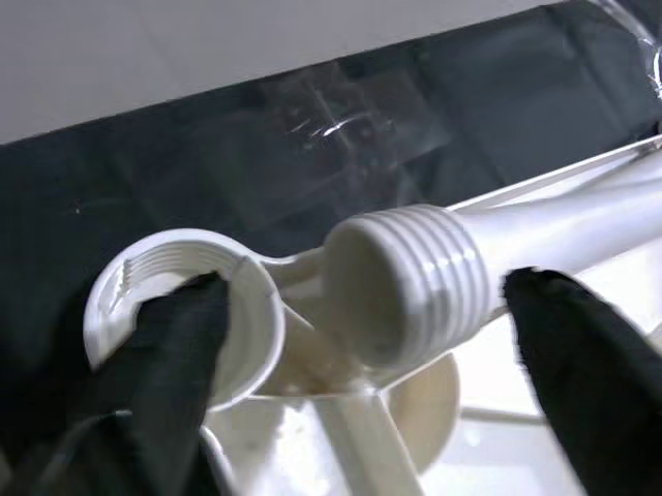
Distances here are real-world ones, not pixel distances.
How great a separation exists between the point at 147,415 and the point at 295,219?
0.642ft

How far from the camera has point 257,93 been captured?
0.875 ft

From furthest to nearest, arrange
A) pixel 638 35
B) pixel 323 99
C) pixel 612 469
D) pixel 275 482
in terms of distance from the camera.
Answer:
pixel 638 35
pixel 323 99
pixel 275 482
pixel 612 469

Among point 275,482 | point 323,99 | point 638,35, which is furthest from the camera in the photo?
point 638,35

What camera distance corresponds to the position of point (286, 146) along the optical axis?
26.4 cm

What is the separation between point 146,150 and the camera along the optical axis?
22.6 cm

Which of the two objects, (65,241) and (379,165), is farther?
(379,165)

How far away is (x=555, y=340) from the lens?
0.263ft

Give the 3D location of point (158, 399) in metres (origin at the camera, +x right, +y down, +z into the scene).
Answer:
(-0.026, 0.024, 0.063)

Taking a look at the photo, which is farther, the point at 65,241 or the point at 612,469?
the point at 65,241

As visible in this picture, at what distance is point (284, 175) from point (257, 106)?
0.049 meters

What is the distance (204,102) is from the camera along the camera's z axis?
250mm

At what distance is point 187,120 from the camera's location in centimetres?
24.3

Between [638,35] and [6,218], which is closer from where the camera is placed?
[6,218]

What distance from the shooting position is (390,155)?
0.289 metres

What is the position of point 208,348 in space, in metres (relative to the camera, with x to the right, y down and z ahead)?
(-0.025, 0.022, 0.086)

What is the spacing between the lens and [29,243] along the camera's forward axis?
7.38 inches

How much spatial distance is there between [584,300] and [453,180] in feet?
0.780

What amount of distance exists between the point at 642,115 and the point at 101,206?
457 millimetres

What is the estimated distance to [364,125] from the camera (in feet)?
0.945

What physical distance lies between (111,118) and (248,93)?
8.3 cm

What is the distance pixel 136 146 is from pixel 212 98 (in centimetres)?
5.7

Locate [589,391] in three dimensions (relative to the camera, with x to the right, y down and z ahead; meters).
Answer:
(0.044, 0.026, 0.071)
